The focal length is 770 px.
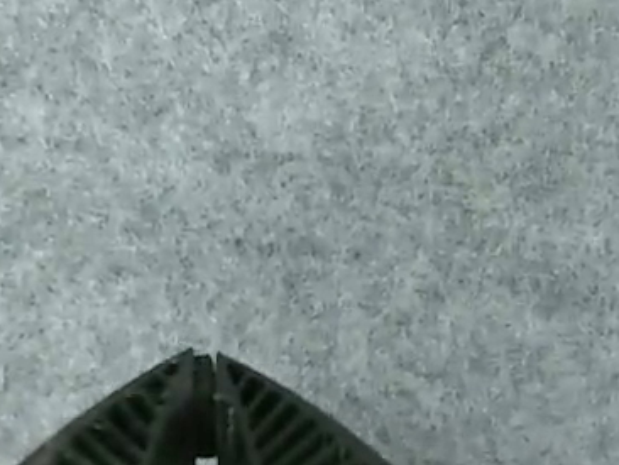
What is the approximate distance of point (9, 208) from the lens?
0.15 m

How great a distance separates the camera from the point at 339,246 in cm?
16.5

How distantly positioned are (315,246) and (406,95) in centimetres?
3.9

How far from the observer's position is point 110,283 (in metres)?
0.16

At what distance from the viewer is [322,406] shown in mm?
160

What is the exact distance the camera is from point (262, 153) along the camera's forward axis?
165 mm

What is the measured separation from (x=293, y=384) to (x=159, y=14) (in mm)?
83

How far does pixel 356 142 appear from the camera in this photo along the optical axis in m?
0.17

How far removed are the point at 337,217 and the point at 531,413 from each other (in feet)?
0.20

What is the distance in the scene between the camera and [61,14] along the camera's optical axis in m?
0.16

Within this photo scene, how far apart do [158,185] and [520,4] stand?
90 mm

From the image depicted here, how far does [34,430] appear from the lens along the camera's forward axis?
0.15 meters

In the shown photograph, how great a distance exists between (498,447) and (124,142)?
10.2 centimetres

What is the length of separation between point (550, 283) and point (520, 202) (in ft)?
0.06

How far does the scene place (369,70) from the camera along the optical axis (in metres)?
0.17

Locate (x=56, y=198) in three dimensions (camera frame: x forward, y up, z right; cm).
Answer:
(15.6, 0.7, -5.2)

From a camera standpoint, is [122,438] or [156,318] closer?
[122,438]

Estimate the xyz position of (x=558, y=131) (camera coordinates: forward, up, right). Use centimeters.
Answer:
(17.6, 2.2, 5.5)

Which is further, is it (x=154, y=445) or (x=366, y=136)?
(x=366, y=136)

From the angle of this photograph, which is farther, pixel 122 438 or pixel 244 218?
pixel 244 218

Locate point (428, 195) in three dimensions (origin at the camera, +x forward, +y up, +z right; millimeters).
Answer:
(169, 8, 26)
